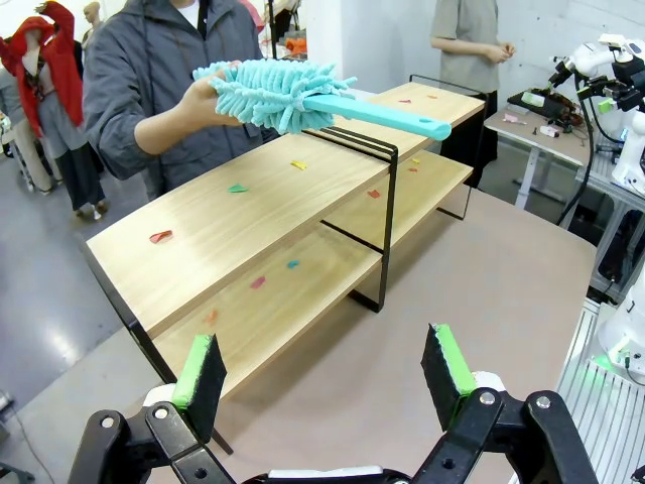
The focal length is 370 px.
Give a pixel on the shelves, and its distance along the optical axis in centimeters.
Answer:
(257, 207), 44.2 centimeters

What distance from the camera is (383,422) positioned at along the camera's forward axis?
558 mm

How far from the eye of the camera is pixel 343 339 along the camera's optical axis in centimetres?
69.3

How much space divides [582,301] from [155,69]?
3.505ft

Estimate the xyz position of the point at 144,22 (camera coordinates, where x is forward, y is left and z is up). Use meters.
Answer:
(0.565, 0.352, 0.444)

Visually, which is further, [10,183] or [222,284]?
[10,183]

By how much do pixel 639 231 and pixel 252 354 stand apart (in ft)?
8.316

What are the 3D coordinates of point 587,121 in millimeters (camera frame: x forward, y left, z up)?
(1404, -1311, 625)

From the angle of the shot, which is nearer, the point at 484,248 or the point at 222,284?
the point at 222,284

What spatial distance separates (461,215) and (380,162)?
54.4cm

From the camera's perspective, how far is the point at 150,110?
63.3 cm

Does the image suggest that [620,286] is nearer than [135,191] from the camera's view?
Yes

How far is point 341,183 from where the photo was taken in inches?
18.77

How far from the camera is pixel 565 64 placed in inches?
56.77

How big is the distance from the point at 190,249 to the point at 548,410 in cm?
37.1

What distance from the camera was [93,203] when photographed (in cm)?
250.5

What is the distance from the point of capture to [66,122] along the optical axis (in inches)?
74.40

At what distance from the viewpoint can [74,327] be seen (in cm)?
185.8
